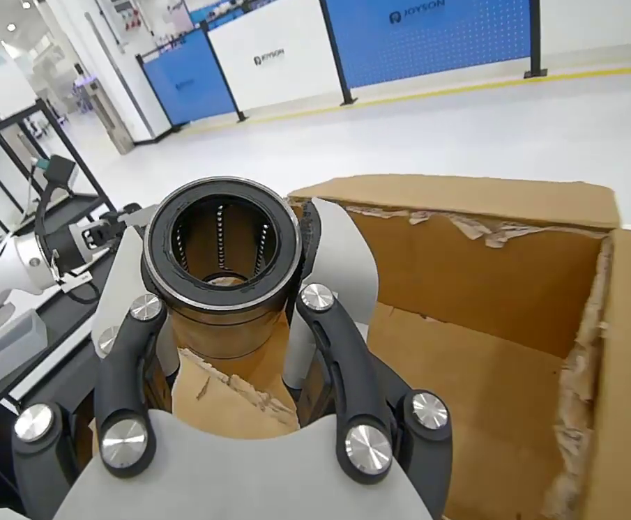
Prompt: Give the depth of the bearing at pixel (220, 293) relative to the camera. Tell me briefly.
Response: Roughly 9.3 cm from the viewpoint.

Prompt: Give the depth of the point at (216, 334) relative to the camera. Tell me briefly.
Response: Roughly 10.2 cm from the viewpoint.

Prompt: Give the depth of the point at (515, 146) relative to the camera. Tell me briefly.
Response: Roughly 179.8 cm from the viewpoint.

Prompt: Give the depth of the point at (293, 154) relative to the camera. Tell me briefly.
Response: Roughly 259.9 cm from the viewpoint.

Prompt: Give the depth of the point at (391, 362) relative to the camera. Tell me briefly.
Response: Roughly 40.1 cm from the viewpoint.

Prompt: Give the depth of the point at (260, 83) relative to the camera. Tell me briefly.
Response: Roughly 335.9 cm from the viewpoint.

